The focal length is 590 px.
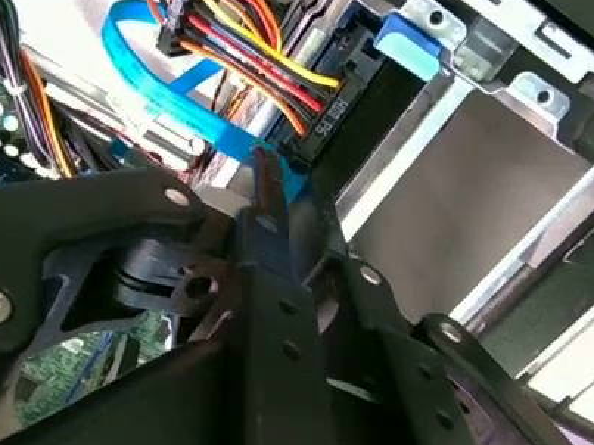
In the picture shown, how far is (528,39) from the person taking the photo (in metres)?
0.141

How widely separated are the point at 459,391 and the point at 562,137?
80 mm

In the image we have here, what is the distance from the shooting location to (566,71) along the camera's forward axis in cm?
14.5

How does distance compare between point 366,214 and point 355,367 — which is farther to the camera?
point 366,214

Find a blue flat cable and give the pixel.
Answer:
(156,83)

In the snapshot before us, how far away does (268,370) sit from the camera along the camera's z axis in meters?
0.080

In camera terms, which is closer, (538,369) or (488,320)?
(488,320)

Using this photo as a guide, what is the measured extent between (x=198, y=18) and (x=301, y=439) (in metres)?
0.115

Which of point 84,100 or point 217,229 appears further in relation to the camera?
point 84,100

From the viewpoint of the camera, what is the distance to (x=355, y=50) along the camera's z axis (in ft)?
0.509

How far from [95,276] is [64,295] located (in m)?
0.010

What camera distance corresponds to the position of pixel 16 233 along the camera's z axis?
0.082m

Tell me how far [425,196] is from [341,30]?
5.35 inches

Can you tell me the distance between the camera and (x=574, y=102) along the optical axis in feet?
0.511

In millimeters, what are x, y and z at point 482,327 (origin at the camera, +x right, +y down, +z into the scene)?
(53, 30, 173)

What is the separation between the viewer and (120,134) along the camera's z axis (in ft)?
0.838

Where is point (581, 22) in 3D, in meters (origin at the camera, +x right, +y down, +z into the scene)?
(0.063, -0.044, 0.136)

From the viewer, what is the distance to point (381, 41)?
0.145 metres
